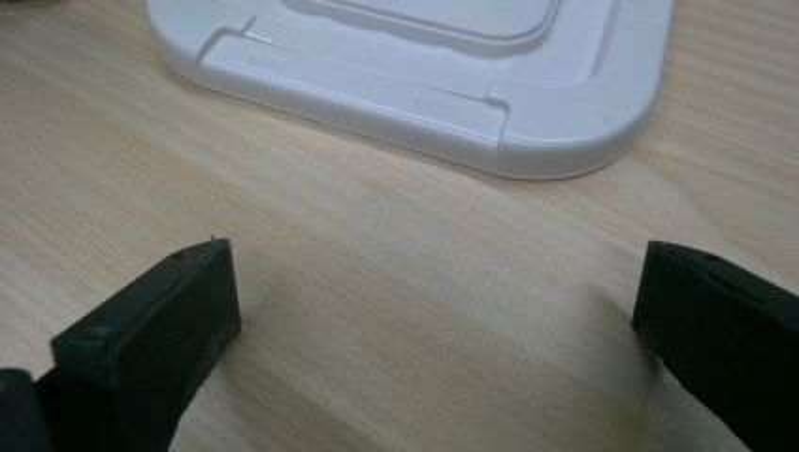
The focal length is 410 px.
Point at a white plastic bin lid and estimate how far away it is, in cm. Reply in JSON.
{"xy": [505, 85], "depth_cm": 11.4}
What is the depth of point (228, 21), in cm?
12.8
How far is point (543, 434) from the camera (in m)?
0.086
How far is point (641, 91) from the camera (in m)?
0.113
